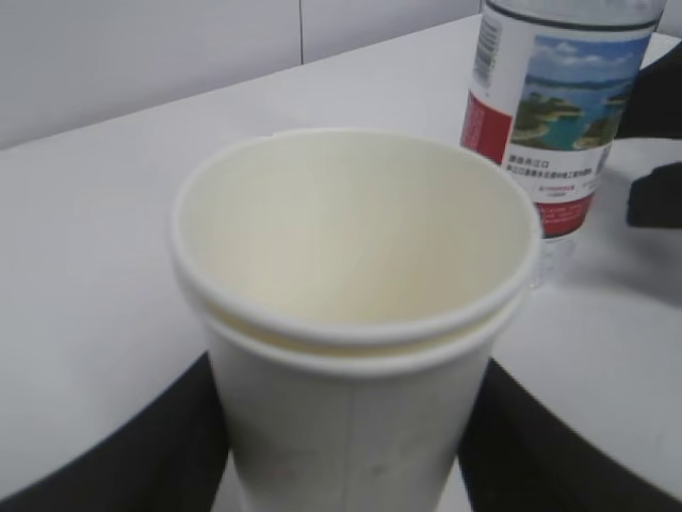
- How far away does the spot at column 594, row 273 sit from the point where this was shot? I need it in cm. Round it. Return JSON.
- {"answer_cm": 26}
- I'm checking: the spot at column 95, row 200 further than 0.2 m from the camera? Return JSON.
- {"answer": true}
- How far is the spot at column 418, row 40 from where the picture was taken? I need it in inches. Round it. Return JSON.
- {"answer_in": 23}
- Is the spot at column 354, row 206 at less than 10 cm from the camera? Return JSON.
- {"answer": false}
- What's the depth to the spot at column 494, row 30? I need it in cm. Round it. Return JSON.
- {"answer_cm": 18}
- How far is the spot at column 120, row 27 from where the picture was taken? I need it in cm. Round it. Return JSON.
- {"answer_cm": 39}
